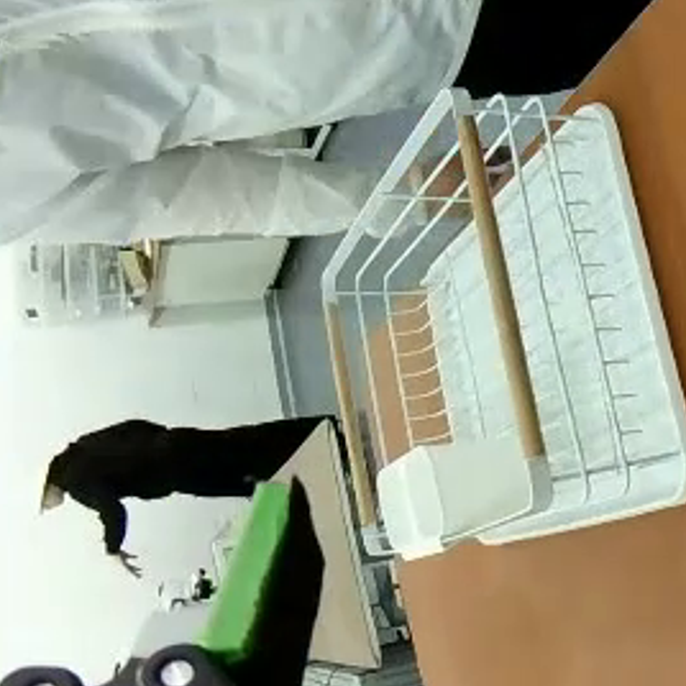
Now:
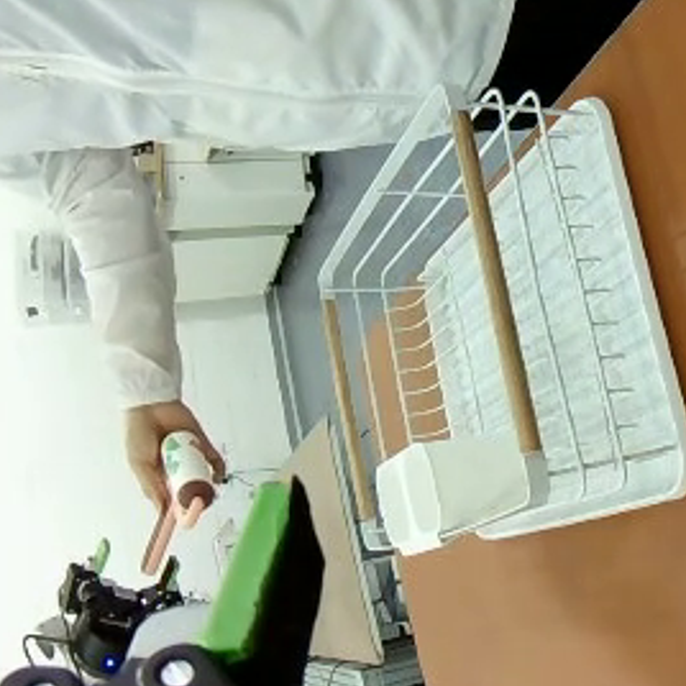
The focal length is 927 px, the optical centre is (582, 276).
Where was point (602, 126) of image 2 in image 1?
[607, 132]
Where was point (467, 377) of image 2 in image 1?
[469, 382]
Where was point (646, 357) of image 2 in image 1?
[649, 362]
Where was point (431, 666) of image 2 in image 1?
[429, 671]
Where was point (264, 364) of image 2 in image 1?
[265, 368]
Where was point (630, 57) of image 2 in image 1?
[635, 61]
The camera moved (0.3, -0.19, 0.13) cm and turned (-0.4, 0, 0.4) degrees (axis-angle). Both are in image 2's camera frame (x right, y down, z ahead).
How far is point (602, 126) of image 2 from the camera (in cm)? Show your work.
In image 1: (607, 132)
Lens distortion: small
Without the rotation = (607, 132) rotated by (0.4, 0, -0.4) degrees = (606, 125)
Disparity in x = 606 − 602 = 4 px, too small to triangulate
Depth by eye ≈ 74.1 cm
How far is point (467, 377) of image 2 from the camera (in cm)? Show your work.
In image 1: (469, 382)
Lens distortion: small
Without the rotation = (469, 382) rotated by (0.4, 0, -0.4) degrees = (470, 376)
Disparity in x = 470 − 467 = 3 px, too small to triangulate
Depth by eye ≈ 105.7 cm
